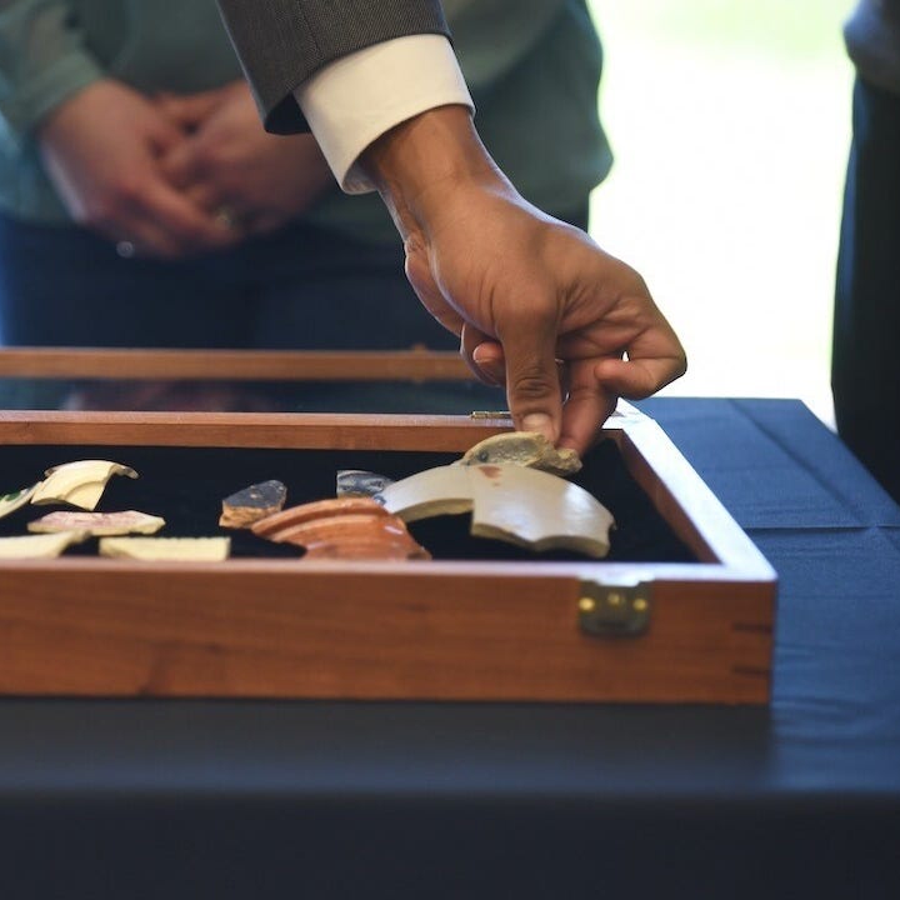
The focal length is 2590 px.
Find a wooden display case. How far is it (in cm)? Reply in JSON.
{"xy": [236, 603], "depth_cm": 105.5}
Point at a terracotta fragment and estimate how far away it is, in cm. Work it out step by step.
Position in the image: (341, 530)
Endpoints: (255, 523), (425, 548)
Apparent span = √((425 − 255)² + (548 − 523)²) = 172 px
Actual span ≈ 7.6 cm
Distance = focal length × actual span ÷ apparent span = 2590 × 7.6 ÷ 172 = 114.4 cm
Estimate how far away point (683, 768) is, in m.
1.034
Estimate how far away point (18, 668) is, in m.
1.065
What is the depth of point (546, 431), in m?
1.258
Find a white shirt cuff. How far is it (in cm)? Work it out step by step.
Position in the image: (376, 96)
Endpoints: (316, 138), (453, 49)
Apparent span = √((453 − 316)² + (138 − 49)²) = 163 px
Actual span ≈ 7.9 cm
Distance = focal length × actual span ÷ apparent span = 2590 × 7.9 ÷ 163 = 125.5 cm
